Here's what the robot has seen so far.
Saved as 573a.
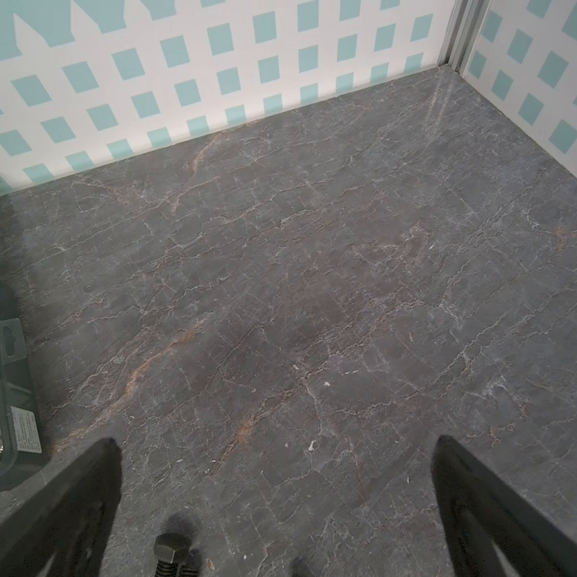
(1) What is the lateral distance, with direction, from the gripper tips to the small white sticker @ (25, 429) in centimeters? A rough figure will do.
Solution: Left 19 centimetres
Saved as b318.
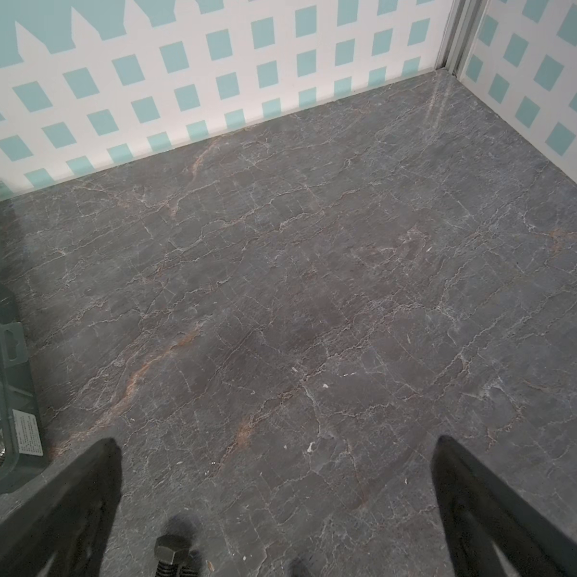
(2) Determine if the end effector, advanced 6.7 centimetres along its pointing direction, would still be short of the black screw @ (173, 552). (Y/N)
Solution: N
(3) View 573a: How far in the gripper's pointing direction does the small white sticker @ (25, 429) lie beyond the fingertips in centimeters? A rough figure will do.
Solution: 12 centimetres
